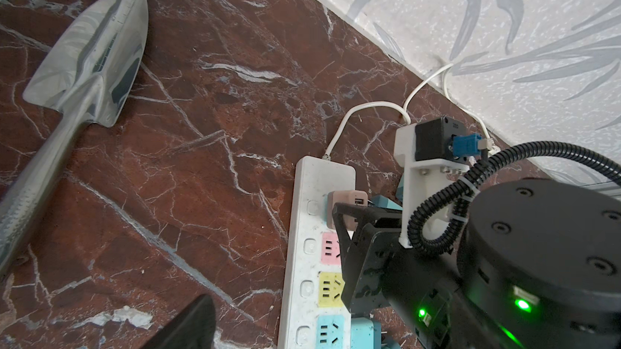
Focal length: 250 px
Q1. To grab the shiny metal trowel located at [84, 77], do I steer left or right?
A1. From what I can see, left.

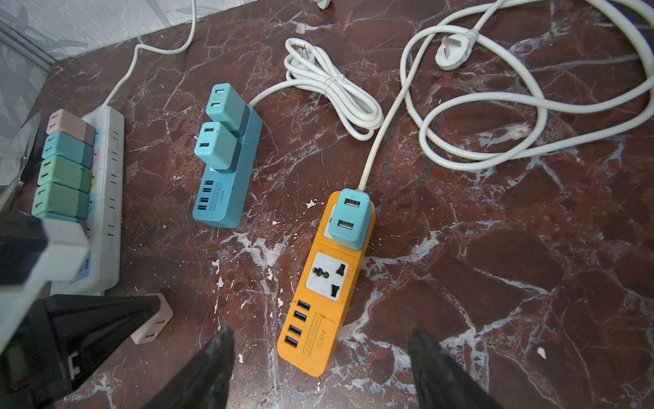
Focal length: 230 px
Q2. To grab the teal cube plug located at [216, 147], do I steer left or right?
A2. From what I can see, left.

